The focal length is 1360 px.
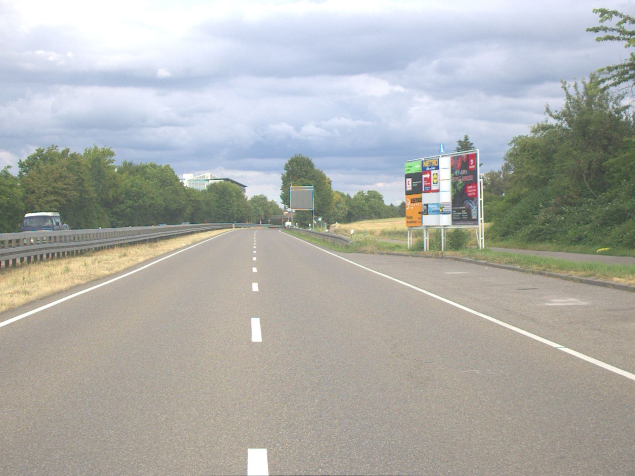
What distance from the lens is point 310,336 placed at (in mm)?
17558

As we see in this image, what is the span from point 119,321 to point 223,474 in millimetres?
11902

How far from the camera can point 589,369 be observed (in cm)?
1360

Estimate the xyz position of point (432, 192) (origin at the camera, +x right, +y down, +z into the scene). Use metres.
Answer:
(4.81, -1.90, 57.05)

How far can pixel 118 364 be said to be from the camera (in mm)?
14003

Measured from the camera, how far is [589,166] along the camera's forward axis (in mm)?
61802

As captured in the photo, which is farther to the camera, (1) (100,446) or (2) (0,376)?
(2) (0,376)

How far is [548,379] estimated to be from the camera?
12782 mm

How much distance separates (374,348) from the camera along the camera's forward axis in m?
15.9

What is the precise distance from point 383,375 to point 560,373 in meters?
1.76

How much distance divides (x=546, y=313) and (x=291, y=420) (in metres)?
12.3

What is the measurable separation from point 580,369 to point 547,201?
56.8m

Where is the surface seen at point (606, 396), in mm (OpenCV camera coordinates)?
(2458, 1339, 11607)

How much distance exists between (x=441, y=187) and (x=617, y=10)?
18732 mm

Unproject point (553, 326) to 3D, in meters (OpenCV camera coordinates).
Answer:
(3.33, 1.24, 19.24)

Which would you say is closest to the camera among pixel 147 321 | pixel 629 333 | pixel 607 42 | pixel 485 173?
pixel 629 333

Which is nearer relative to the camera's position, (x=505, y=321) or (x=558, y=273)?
(x=505, y=321)

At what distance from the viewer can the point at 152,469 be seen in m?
8.24

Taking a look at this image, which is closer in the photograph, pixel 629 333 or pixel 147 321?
pixel 629 333

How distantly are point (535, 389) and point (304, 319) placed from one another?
836 cm

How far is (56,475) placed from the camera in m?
8.03

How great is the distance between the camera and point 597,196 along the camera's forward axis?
201 ft

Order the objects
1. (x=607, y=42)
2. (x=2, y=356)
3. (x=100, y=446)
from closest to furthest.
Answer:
(x=100, y=446) < (x=2, y=356) < (x=607, y=42)
